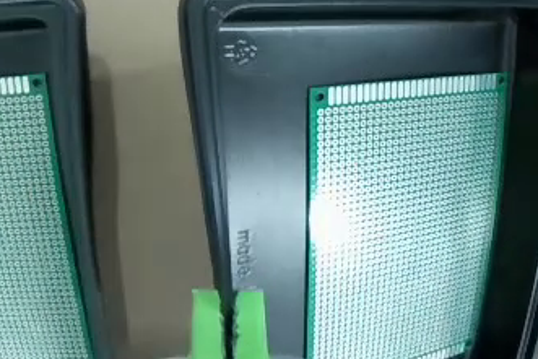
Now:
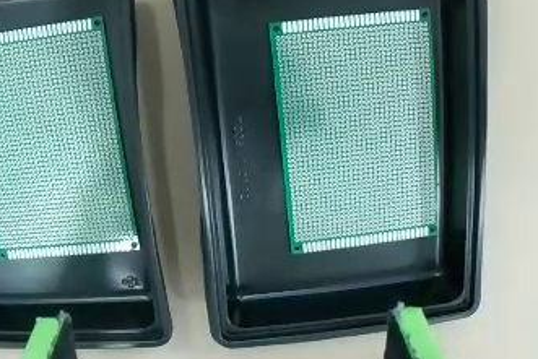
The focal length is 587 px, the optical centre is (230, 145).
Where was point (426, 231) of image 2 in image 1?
[462, 347]
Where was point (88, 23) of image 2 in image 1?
[24, 83]
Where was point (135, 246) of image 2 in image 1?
out of view
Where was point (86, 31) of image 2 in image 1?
[21, 95]
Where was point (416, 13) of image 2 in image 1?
[488, 81]
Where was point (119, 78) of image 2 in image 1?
[70, 163]
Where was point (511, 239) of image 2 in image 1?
out of view
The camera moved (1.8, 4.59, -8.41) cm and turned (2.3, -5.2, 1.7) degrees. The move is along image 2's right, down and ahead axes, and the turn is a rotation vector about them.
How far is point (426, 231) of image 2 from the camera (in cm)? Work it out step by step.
Same point in image 1: (462, 347)
Lens distortion: too large to triangulate
Depth by eye ≈ 30.0 cm
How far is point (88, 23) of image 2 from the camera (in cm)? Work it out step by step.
Same point in image 1: (24, 83)
Lens distortion: too large to triangulate
Depth by eye ≈ 26.7 cm
